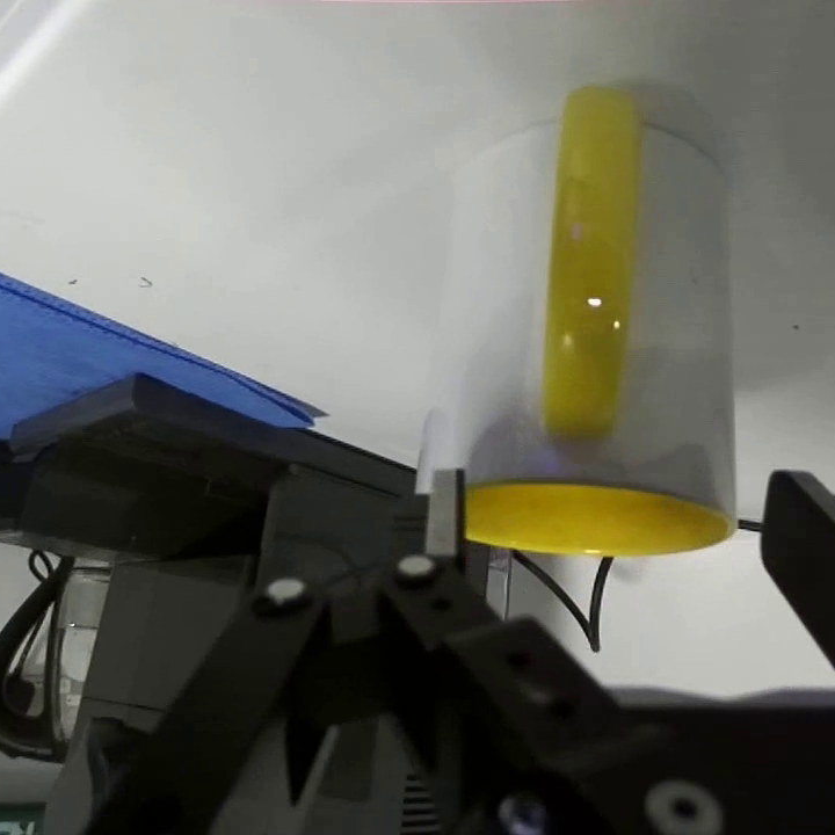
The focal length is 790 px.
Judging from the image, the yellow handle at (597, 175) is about 0.074 m long.
